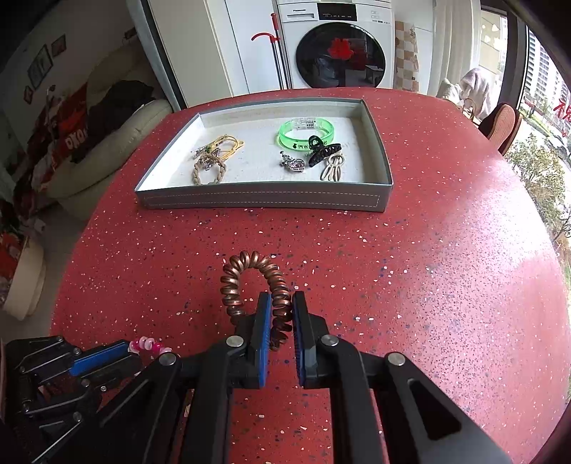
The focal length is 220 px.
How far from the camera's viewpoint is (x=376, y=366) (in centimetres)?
6.7

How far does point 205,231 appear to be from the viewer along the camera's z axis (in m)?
0.219

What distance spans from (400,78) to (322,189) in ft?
4.425

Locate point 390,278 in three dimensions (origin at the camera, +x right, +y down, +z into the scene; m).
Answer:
(0.091, 0.028, 0.162)

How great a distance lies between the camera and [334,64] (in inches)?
34.28

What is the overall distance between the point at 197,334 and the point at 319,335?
121mm

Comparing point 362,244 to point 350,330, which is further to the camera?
point 362,244

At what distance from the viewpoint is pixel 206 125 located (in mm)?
355

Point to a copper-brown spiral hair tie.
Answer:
[250, 264]

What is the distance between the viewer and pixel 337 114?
0.304 metres

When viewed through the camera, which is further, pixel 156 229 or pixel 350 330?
pixel 156 229

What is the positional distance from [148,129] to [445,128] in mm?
1069

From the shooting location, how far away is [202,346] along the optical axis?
0.155 m

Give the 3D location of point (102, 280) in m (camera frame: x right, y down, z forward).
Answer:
(-0.227, 0.047, 0.211)

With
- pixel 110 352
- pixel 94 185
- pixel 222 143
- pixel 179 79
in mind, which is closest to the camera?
pixel 110 352

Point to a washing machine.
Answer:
(339, 50)

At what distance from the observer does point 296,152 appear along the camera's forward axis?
260 mm

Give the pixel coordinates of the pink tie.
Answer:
[148, 346]

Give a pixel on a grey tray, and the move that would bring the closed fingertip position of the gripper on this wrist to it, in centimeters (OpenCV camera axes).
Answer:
(261,202), offset (-1.9, -7.8, 8.6)

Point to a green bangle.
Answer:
[306, 134]

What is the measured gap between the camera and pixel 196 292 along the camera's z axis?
183mm

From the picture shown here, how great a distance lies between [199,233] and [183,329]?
9.9cm
